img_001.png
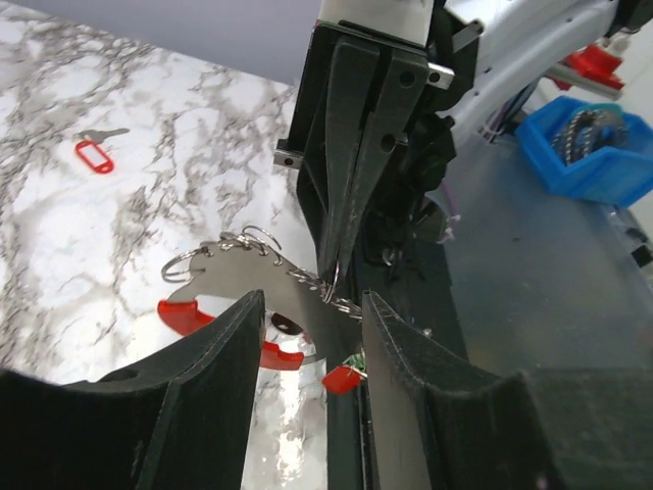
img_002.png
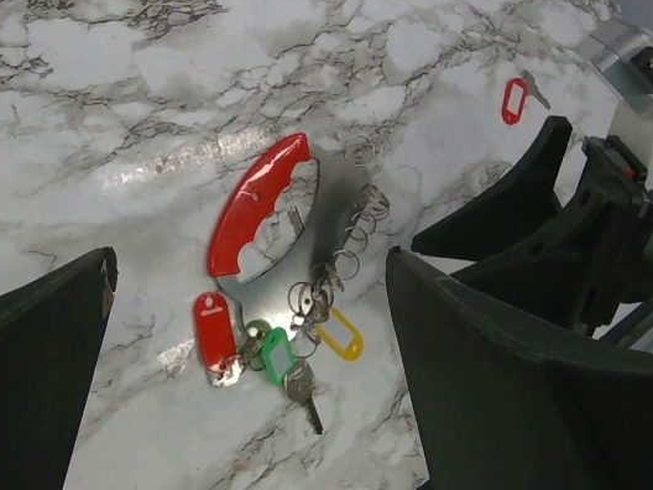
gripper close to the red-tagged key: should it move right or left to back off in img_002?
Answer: Right
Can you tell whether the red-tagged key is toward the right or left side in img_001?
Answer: Left
